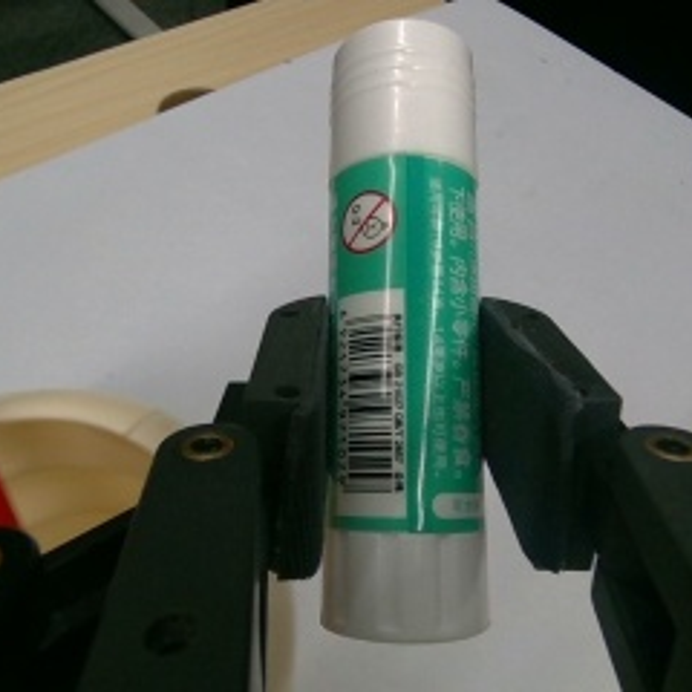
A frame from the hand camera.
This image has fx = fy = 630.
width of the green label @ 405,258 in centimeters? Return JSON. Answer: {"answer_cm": 2.0}
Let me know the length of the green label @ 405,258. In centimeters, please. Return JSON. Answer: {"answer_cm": 5.0}
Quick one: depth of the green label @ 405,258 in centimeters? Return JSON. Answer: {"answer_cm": 8.4}
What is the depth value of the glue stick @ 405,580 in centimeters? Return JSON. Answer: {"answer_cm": 8.0}
